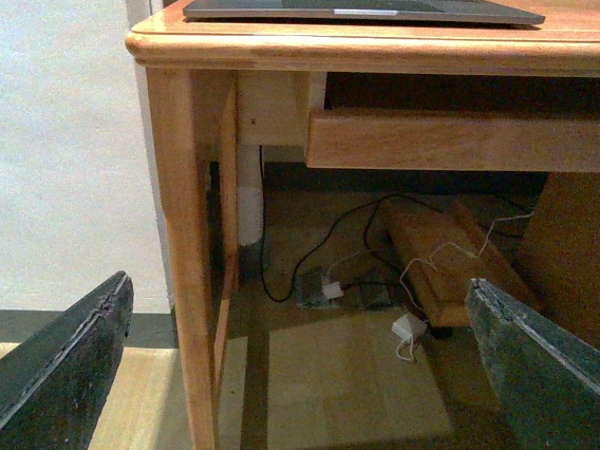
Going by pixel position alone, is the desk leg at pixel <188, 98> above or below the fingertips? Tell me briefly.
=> The desk leg at pixel <188, 98> appears above the fingertips in the image.
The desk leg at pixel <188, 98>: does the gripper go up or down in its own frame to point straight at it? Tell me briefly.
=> The gripper should go down.
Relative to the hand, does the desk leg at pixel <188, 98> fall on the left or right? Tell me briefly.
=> left
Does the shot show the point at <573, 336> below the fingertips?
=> Yes.
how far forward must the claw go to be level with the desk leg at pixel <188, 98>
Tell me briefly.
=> 26.1 cm forward.
